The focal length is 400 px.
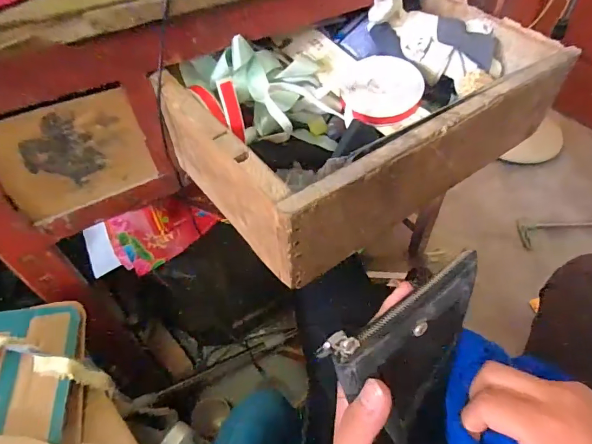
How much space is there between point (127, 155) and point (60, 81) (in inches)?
3.76

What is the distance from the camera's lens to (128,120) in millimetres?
427

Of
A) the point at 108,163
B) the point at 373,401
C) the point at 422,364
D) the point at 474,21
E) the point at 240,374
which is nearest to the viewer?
the point at 373,401

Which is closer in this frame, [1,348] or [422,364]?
[422,364]

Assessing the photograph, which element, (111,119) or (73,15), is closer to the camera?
(73,15)

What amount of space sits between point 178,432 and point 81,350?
5.08 inches

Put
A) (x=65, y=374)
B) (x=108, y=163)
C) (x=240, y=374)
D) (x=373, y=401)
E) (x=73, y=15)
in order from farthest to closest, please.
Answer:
1. (x=240, y=374)
2. (x=108, y=163)
3. (x=65, y=374)
4. (x=73, y=15)
5. (x=373, y=401)

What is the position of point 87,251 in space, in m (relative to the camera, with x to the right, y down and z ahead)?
(-0.334, 0.052, 0.691)

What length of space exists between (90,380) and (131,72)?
11.60 inches

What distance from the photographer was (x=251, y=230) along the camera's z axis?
38.5 cm

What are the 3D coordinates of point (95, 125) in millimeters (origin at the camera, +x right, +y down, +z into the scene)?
(-189, -90, 415)

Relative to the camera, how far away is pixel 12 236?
42.7cm

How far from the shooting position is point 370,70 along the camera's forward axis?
472 millimetres

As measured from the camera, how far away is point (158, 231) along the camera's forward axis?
26.36 inches

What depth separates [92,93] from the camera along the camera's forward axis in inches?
15.60

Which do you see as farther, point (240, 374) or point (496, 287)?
point (496, 287)

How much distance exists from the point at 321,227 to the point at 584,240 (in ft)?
3.964

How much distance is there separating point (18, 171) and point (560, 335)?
2.277ft

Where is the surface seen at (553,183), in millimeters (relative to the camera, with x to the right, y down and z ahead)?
(923, -134, 1363)

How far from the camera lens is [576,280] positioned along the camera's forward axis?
22.41 inches

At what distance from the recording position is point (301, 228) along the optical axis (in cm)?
31.6

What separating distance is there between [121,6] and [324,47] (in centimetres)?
23.6

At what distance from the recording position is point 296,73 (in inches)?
18.15
